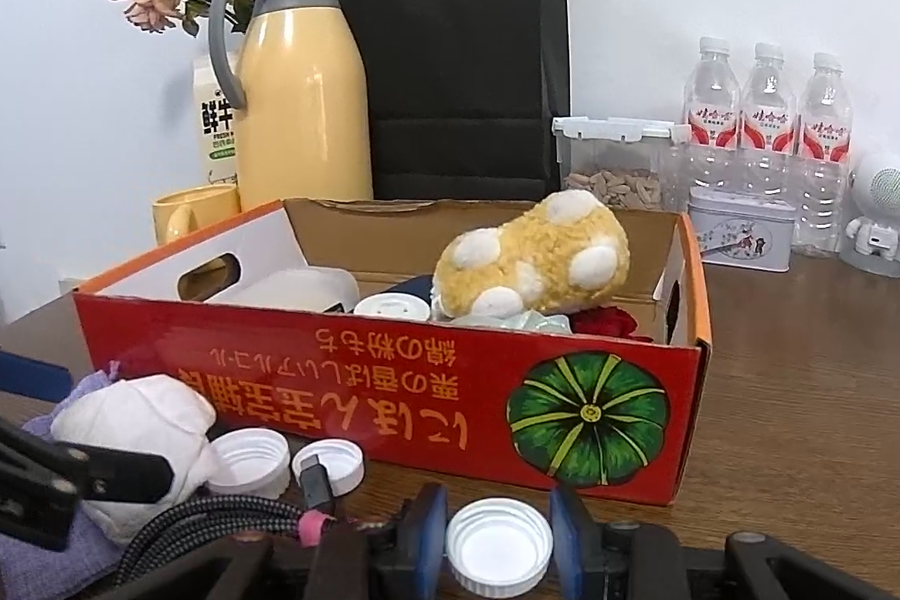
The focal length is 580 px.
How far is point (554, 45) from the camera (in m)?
0.53
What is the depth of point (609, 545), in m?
0.10
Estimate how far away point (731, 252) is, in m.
0.50
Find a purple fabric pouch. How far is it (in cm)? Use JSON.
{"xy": [45, 570], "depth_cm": 16.3}
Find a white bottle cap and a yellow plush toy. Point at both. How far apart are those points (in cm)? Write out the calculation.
White bottle cap: pixel (498, 547), depth ≈ 12.8 cm
Yellow plush toy: pixel (537, 261), depth ≈ 26.7 cm
Difference in the image plane ≈ 9.2 cm
Depth difference = 26.7 - 12.8 = 13.9 cm
Straight-line distance = √(difference in the image plane² + depth difference²) = √(9.2² + 13.9²) = 16.7 cm
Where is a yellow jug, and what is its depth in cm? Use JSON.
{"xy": [300, 114], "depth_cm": 47.0}
